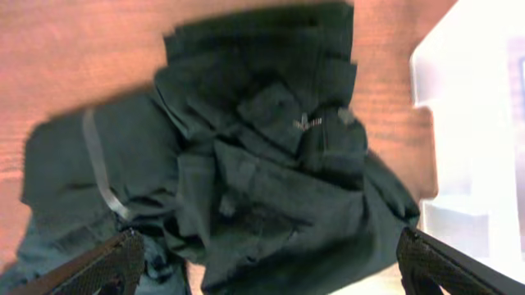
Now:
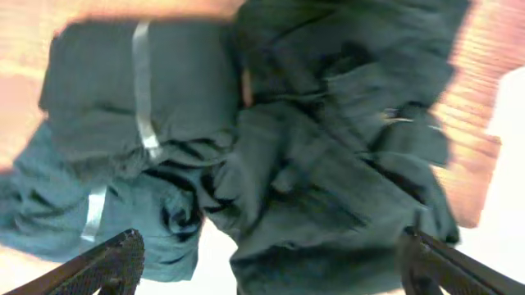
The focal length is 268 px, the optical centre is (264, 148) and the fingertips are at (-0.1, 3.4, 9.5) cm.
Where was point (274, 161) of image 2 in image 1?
[213, 191]
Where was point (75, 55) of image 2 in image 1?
[43, 149]
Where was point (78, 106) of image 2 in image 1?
[53, 191]
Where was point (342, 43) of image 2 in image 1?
[250, 74]
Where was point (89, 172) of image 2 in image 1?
[73, 244]
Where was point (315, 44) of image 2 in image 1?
[226, 83]
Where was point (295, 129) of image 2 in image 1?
[224, 159]
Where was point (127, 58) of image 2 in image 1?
[81, 141]
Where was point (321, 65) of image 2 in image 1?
[237, 98]
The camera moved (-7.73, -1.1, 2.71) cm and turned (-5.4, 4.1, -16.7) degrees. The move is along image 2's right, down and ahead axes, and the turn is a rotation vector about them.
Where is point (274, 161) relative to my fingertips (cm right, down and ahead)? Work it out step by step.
Same point in image 1: (213, 191)
Lens distortion: small
Corrected for the turn = (213, 191) rotated by (5.4, -4.1, 16.7) degrees = (187, 147)
Disparity in x = 187 − 274 = -87 px
Pixels from centre = 187 − 264 = -77 px
Depth = (focal length × move right − pixels from centre × move ahead) / disparity = (268 × (-7.73) − (-77) × 2.71) / (-87) = (-2071.64 − (-208.67)) / (-87) = -1862.97 / (-87) = 21.4 cm
Right of the camera = (x − centre x) × depth / focal length = (274 − 264) × 21.4 / 268 = 0.8 cm
Down from the camera = (y − centre y) × depth / focal length = (161 − 148) × 21.4 / 268 = 1.0 cm
Offset = (right, down, depth) − fingertips = (0.8, 1.0, 21.4) − (-0.1, 3.4, 9.5) = (0.9, -2.4, 11.9) cm
Would closing now pinch that exact spot? no
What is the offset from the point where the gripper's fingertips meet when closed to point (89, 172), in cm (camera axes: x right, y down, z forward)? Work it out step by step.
Same point in image 1: (73, 244)
Lens distortion: small
Corrected for the turn = (73, 244) rotated by (5.4, -4.1, 16.7) degrees = (30, 158)
Disparity in x = 30 − 89 = -59 px
Pixels from centre = 30 − 264 = -234 px
Depth = (focal length × move right − pixels from centre × move ahead) / disparity = (268 × (-7.73) − (-234) × 2.71) / (-59) = (-2071.64 − (-634.14)) / (-59) = -1437.5 / (-59) = 24.4 cm
Right of the camera ≈ -16.2 cm
Down from the camera ≈ 2.2 cm
Offset = (right, down, depth) − fingertips = (-16.2, 2.2, 24.4) − (-0.1, 3.4, 9.5) = (-16.1, -1.2, 14.9) cm
Would closing now pinch that exact spot? no
